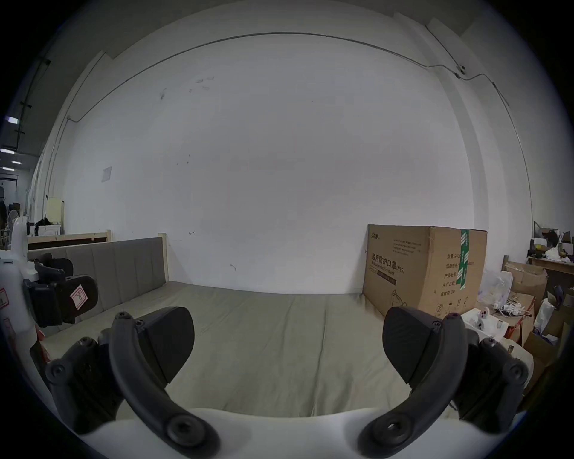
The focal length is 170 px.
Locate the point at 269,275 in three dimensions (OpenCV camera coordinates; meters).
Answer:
(-0.116, 0.312, 1.125)

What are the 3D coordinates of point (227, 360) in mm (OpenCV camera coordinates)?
(-205, 446, 445)

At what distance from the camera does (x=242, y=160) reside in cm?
110.4

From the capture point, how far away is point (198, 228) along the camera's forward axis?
1.128 metres

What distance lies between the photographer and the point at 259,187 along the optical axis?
3.637 feet

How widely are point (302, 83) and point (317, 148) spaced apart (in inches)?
25.59

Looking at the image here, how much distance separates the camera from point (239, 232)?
3.681 feet

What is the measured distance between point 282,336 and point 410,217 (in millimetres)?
1194

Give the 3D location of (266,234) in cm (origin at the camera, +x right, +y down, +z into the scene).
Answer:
(-13.3, 3.3, 111.8)

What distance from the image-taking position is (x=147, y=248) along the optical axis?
905 millimetres

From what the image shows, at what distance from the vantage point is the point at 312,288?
112.0 centimetres

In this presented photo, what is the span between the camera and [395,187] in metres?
1.074

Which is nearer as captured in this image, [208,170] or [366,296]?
[366,296]

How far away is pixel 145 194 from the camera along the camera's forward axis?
1.131m

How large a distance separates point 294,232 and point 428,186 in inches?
46.37

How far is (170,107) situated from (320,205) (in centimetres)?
168.8

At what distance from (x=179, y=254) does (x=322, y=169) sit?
4.043ft

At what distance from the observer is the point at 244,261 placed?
3.699 ft

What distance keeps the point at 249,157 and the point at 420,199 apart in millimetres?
1346
